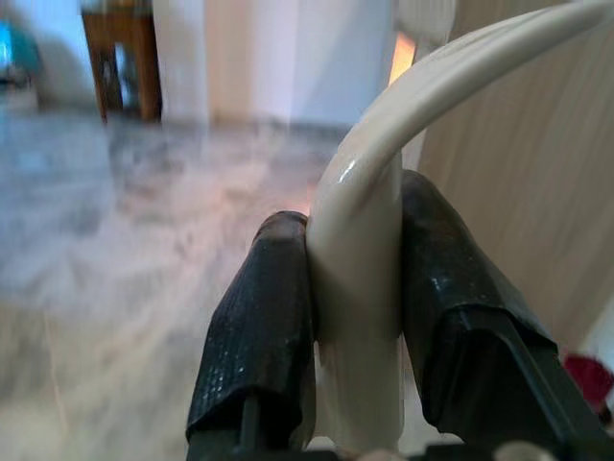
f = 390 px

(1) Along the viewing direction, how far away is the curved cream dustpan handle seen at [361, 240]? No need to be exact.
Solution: Around 7 centimeters.
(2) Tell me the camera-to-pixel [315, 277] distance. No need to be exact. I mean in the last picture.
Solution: Roughly 7 centimeters from the viewpoint.
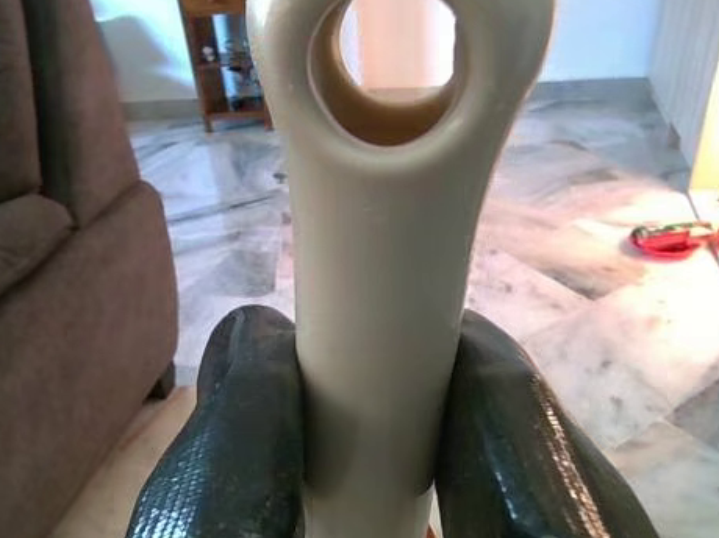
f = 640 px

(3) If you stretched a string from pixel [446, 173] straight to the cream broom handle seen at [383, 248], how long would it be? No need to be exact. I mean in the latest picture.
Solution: Approximately 1 centimeter.
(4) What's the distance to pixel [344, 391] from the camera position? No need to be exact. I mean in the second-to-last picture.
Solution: About 9 centimeters.
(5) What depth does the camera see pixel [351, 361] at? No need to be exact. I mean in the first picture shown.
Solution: Somewhere near 8 centimeters.
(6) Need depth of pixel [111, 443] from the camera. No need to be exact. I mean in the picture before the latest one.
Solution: 79 centimeters from the camera.
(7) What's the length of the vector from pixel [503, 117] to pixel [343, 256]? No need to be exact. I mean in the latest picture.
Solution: Around 2 centimeters, point to point.
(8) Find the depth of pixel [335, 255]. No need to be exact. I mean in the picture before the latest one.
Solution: Roughly 7 centimeters.
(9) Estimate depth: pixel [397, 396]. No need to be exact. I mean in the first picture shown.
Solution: Somewhere near 10 centimeters.
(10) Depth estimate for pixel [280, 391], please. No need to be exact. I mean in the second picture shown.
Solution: The camera is 8 centimeters from pixel [280, 391].
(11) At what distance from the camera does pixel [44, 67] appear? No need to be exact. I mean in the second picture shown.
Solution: Roughly 89 centimeters.
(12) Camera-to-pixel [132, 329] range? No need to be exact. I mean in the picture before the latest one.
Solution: Approximately 103 centimeters.
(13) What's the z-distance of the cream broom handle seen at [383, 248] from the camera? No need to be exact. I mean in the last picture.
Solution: It's 7 centimeters away.
